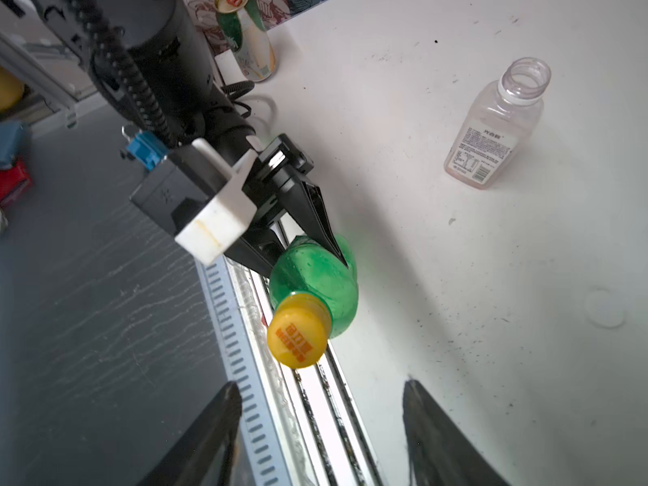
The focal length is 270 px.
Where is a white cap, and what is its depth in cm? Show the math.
Position in the image: (605, 310)
Endpoints: (601, 327), (608, 290)
Size in pixels = sqrt((608 - 601)**2 + (327 - 290)**2) = 38 px
True size ~ 4.3 cm
Depth = focal length * true size / size in pixels = 270 * 4.3 / 38 = 30.6 cm
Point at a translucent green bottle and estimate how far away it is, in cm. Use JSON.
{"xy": [314, 282], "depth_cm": 16.7}
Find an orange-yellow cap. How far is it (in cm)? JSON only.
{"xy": [297, 336], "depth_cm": 12.5}
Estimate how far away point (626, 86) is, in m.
0.397
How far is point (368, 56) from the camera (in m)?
0.477
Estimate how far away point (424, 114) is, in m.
0.429
